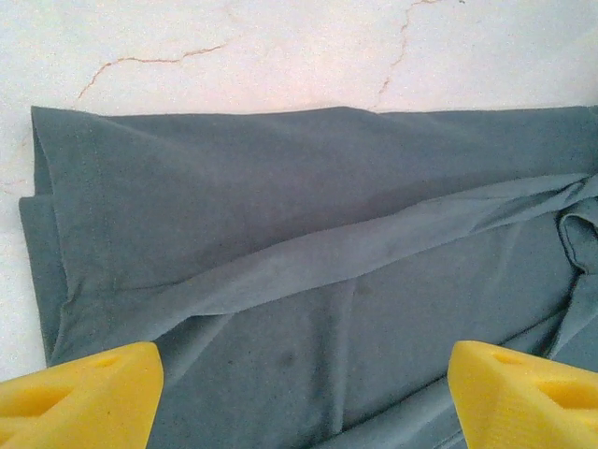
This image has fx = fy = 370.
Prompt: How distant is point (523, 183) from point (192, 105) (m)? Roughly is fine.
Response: About 0.24m.

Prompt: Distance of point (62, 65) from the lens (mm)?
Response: 196mm, roughly.

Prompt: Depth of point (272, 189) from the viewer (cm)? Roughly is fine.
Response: 22cm, roughly.

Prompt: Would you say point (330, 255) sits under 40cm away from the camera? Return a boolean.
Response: True

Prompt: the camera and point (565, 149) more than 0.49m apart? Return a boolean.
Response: False

